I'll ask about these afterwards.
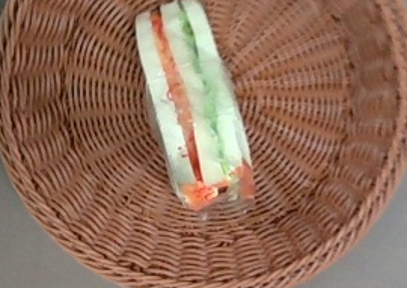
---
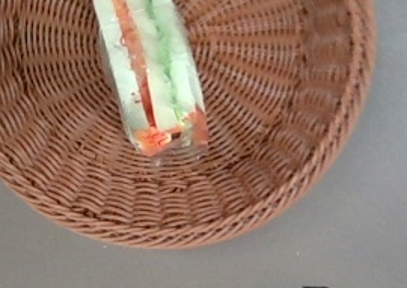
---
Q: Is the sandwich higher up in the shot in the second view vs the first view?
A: yes
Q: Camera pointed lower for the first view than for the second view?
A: no
